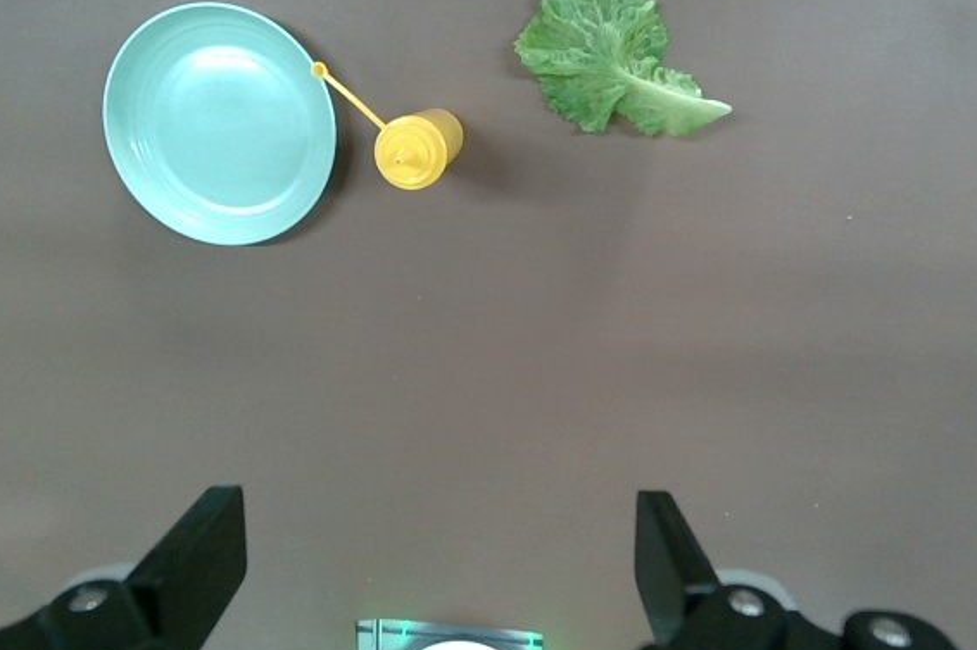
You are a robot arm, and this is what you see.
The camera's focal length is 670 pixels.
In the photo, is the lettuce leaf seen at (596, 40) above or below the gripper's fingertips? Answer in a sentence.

In the photo, the lettuce leaf seen at (596, 40) is above the gripper's fingertips.

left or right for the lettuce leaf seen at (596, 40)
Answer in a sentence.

To grasp the lettuce leaf seen at (596, 40), the jaws have to slide right.

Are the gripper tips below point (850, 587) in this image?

No.

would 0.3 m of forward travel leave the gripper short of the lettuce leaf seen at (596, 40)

Yes.

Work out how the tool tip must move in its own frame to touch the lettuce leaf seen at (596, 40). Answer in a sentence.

Go 0.098 m to the right, 0.193 m up and 0.387 m forward.

